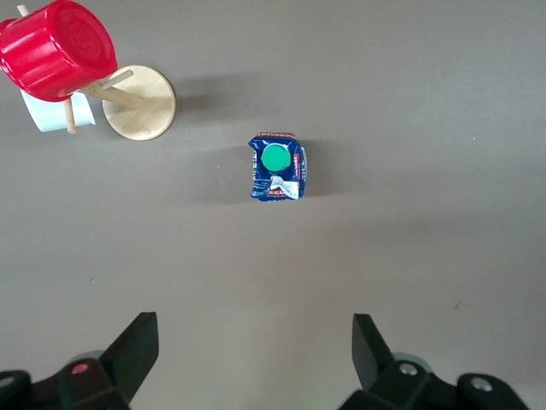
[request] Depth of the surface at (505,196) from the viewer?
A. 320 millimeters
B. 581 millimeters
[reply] B
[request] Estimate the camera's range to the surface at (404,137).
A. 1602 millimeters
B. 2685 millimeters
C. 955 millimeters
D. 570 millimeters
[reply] D
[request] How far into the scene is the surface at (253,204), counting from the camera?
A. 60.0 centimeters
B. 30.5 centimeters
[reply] A
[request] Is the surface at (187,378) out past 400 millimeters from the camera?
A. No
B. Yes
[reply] B
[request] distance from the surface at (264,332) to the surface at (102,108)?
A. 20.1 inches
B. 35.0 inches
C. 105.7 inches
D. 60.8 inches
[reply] A
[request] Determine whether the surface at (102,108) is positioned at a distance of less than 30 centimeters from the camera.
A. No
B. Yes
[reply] A
